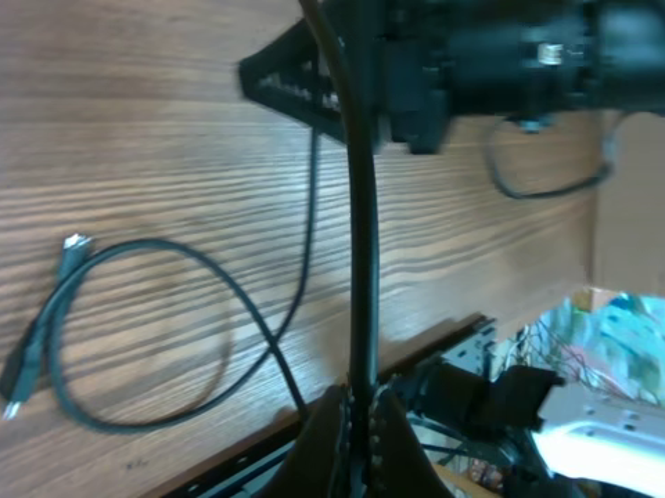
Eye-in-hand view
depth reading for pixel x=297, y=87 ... 21.0cm.
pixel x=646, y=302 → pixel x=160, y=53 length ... 240.4cm.
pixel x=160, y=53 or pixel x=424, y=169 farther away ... Pixel x=424, y=169.
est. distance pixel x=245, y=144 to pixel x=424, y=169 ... 20.7cm.
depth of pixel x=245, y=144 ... 33.3cm.
